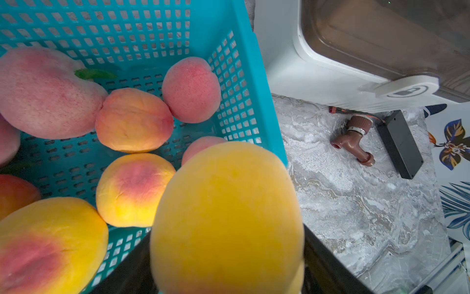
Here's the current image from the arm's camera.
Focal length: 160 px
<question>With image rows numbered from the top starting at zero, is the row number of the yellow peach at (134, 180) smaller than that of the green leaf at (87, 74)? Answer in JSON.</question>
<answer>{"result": "no"}</answer>
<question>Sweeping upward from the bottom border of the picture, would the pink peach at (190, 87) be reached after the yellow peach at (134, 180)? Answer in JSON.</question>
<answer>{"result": "yes"}</answer>
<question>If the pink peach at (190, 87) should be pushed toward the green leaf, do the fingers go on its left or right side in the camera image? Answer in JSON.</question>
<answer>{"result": "right"}</answer>
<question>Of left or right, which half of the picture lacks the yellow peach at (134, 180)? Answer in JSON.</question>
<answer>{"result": "right"}</answer>
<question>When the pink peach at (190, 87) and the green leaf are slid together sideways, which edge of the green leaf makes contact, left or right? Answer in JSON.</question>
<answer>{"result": "right"}</answer>
